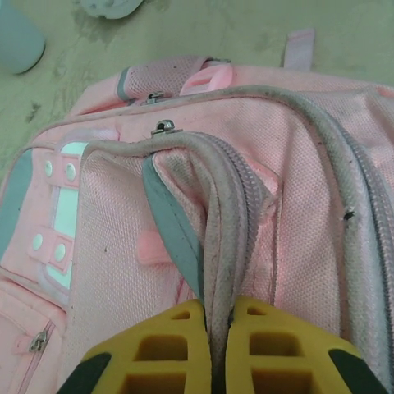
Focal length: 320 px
Input: I'm trying to tell which is farther from the camera, pixel column 65, row 56 or pixel column 268, row 310.
Output: Probably pixel column 65, row 56.
Input: How much distance separates the camera from pixel column 329, row 61? Round it.
Output: Around 0.29 meters.
Input: Pixel column 155, row 321 — depth? Round it.
Output: The camera is 0.08 meters from pixel column 155, row 321.
